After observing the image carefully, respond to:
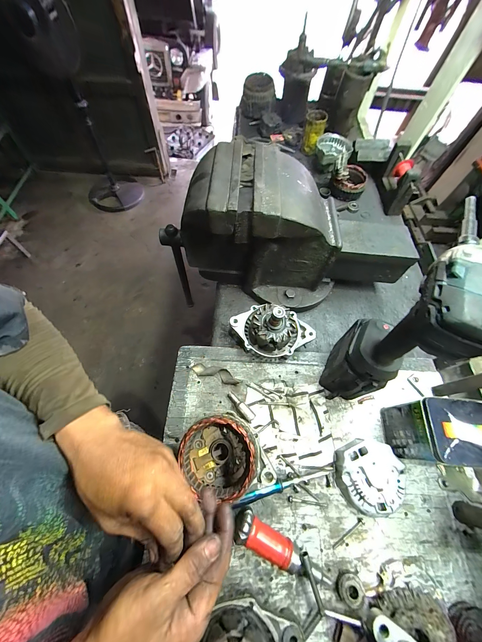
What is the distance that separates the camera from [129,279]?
1713 millimetres

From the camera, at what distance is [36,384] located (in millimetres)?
263

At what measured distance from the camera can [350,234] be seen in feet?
1.761

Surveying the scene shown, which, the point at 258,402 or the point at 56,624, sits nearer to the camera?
the point at 56,624

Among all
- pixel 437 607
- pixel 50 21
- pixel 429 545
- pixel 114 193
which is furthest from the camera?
pixel 114 193

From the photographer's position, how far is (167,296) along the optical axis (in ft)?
5.428

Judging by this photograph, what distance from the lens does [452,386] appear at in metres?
0.459

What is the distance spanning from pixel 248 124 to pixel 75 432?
1.347m

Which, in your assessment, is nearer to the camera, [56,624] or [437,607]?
[56,624]

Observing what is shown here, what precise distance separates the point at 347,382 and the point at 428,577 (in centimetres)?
30.5

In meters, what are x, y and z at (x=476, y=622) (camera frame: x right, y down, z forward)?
(0.324, 0.415, 0.327)

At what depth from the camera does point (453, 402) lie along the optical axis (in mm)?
375

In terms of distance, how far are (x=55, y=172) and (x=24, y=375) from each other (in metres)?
2.618

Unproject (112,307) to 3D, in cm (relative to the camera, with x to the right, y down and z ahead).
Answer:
(-87.6, -8.9, 162.5)

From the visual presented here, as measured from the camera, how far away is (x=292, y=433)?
17.60 inches

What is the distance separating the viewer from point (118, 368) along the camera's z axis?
1.379 meters

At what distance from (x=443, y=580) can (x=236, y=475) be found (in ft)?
1.193

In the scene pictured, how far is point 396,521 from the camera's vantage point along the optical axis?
1.338 ft

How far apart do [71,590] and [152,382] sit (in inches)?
47.36

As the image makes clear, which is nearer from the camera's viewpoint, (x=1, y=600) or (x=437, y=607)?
(x=1, y=600)

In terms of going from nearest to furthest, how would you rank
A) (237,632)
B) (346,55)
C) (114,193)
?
(237,632)
(346,55)
(114,193)

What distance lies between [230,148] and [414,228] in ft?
3.091

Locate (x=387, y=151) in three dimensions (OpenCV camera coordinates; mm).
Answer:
(502, -581, 817)
